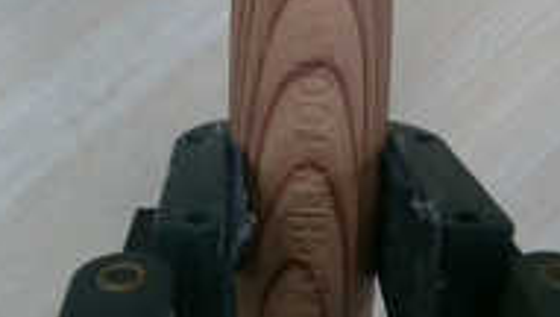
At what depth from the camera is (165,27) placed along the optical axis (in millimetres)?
163

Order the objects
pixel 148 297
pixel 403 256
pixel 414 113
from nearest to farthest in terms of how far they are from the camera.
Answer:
pixel 148 297, pixel 403 256, pixel 414 113

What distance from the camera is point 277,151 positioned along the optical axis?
0.310ft

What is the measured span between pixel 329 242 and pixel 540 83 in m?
0.10

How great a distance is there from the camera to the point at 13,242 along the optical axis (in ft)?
0.50

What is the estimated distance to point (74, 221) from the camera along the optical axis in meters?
0.16

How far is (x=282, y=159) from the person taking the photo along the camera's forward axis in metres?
0.10

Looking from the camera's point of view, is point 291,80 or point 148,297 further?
point 291,80

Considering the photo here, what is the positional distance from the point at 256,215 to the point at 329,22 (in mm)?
31

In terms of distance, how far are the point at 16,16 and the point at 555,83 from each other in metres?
0.14

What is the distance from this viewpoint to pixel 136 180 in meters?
0.16

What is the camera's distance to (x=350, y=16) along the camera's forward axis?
0.296 ft

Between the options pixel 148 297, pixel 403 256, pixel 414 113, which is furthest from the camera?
pixel 414 113

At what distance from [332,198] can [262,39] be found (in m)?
0.03

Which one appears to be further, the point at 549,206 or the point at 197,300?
the point at 549,206

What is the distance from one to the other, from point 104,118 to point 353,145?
8.5 cm

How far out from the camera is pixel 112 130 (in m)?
0.16

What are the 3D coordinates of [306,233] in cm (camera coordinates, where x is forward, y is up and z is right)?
(9.7, -1.1, 0.4)

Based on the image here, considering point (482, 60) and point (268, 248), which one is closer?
point (268, 248)

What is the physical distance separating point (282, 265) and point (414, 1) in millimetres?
102

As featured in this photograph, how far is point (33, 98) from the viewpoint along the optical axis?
15.7cm

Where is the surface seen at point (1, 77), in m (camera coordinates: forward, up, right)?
(0.157, 0.020, -0.070)

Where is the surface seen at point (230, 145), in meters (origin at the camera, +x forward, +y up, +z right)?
(0.103, 0.002, -0.008)
